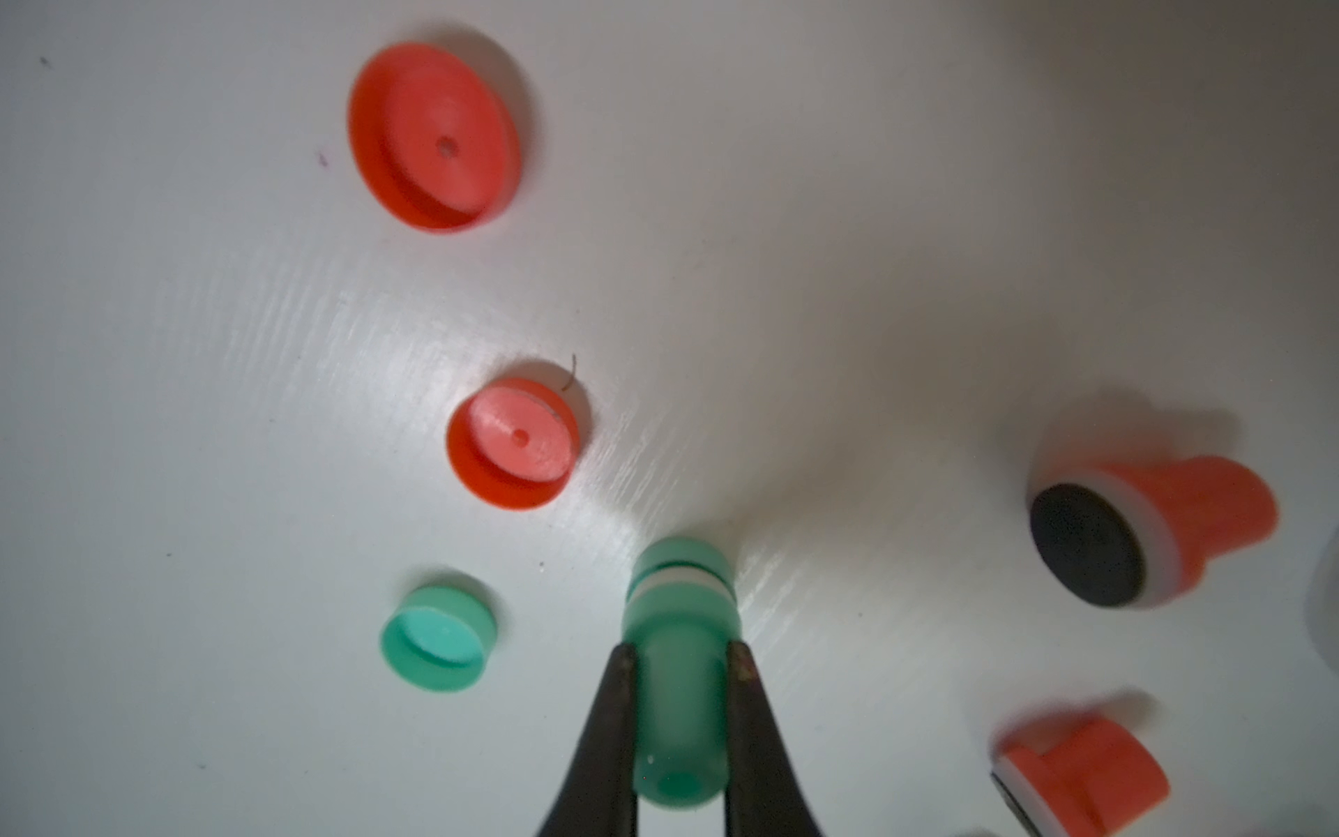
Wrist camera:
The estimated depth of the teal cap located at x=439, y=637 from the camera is 0.120 meters.
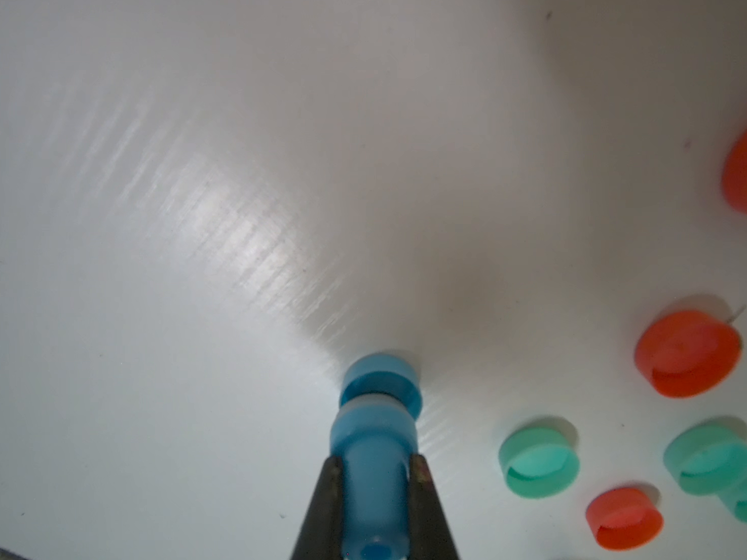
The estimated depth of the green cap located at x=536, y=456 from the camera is 0.125 meters.
